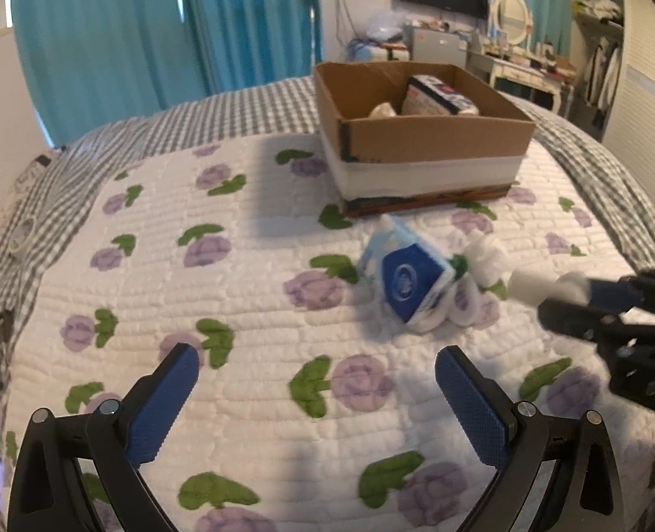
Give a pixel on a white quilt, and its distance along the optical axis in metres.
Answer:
[225,302], 0.229 metres

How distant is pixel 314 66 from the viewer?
0.30 m

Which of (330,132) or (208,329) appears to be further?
(330,132)

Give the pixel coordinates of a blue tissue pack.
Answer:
[405, 274]

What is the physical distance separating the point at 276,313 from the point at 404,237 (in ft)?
0.38

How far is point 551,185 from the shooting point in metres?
0.32

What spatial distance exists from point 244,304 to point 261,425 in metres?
0.10

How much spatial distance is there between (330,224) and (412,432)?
0.20 m

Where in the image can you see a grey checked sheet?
(17, 214)

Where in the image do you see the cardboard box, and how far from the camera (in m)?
(433,140), 0.219 m

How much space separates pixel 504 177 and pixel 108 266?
462mm

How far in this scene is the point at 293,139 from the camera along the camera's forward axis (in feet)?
1.23

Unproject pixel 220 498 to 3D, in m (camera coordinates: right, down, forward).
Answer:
(-0.068, 0.152, 0.130)

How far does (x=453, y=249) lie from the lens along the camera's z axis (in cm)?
25.1

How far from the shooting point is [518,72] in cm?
131.1

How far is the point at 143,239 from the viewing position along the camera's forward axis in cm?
27.8

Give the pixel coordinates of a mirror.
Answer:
[511, 15]

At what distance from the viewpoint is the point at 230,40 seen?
1.50 metres

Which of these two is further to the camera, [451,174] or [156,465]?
[451,174]

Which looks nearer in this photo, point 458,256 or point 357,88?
point 458,256

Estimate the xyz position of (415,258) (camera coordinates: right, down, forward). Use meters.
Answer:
(0.061, -0.005, 0.191)

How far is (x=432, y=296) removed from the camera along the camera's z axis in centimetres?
18.4
